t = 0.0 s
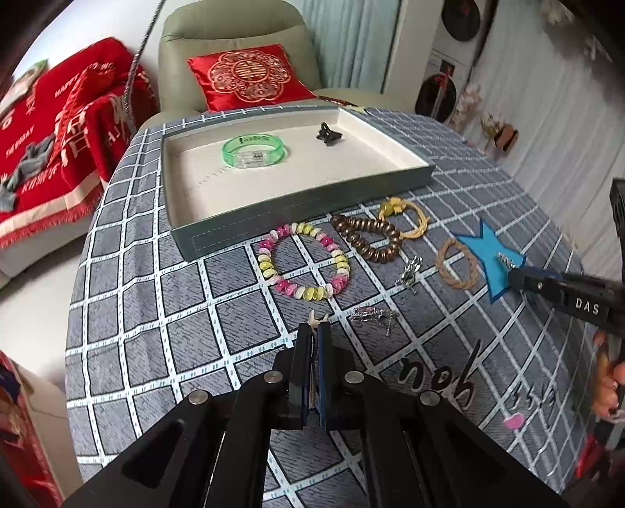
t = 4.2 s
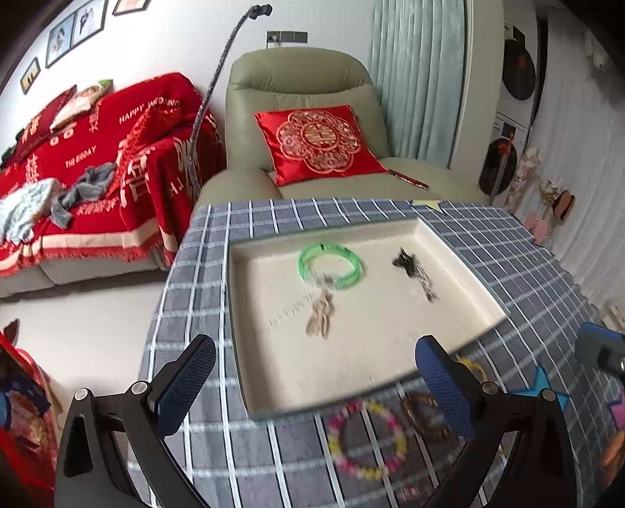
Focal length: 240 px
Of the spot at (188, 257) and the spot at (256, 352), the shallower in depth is the spot at (256, 352).
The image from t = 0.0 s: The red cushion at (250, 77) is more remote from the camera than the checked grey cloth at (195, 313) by 50.1 cm.
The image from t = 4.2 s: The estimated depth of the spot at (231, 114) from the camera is 85.2 cm.
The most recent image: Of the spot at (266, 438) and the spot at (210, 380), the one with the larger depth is the spot at (210, 380).
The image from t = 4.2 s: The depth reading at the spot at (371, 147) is 101.7 cm.
